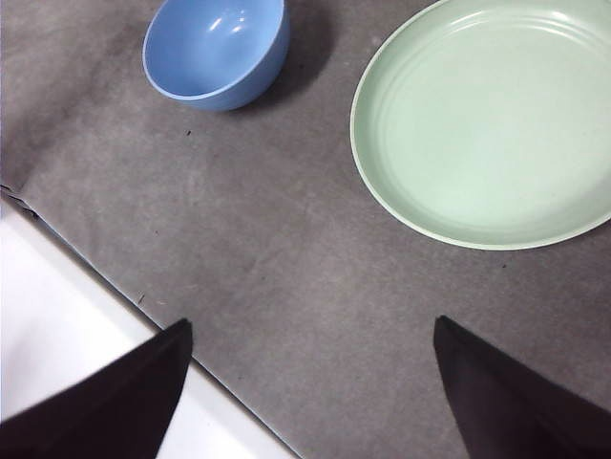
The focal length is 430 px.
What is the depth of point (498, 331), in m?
0.27
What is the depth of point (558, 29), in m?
0.31
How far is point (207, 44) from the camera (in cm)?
41.8
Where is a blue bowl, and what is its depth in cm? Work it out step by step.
Position in the image: (215, 49)
Endpoints: (142, 55), (285, 55)
Size in the image = 285 - 142 = 143 px
Real size ~ 12.8 cm
Depth = focal length * real size / size in the image = 430 * 12.8 / 143 = 38.5 cm
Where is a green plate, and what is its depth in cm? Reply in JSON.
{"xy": [488, 119], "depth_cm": 30.9}
